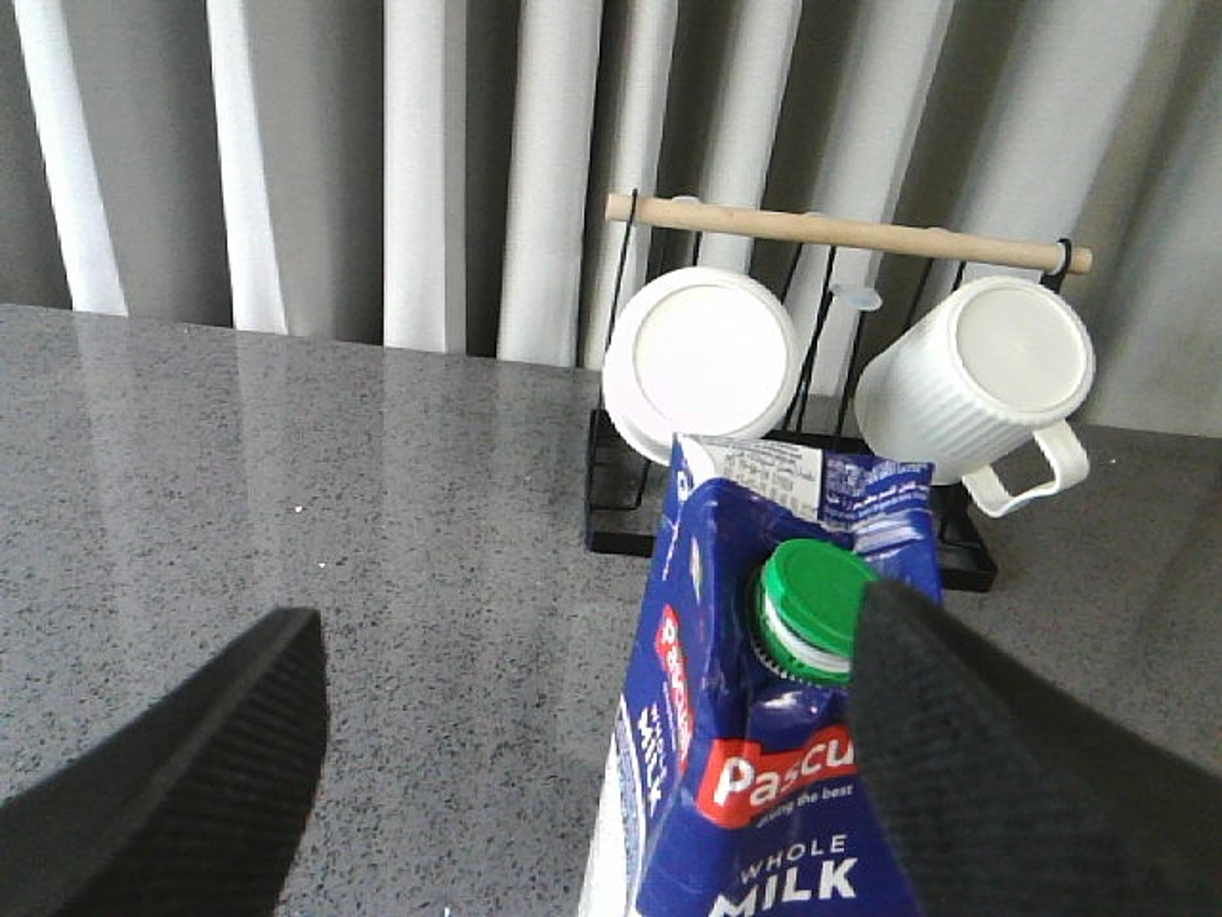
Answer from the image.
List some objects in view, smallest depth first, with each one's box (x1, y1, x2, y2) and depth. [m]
blue milk carton: [579, 436, 939, 917]; 0.190 m
white mug: [603, 267, 802, 464]; 0.416 m
white mug: [855, 275, 1094, 518]; 0.426 m

